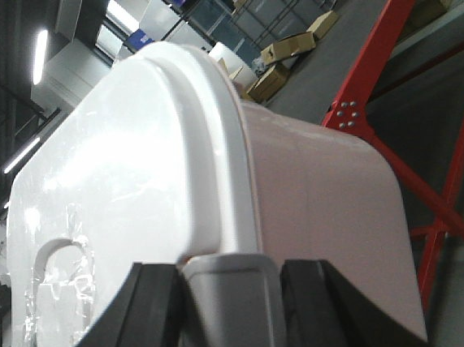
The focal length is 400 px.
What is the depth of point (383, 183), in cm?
25.8
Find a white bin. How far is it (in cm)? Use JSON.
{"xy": [166, 170], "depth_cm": 14.5}
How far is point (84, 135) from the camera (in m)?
0.21
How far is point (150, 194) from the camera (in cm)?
15.0
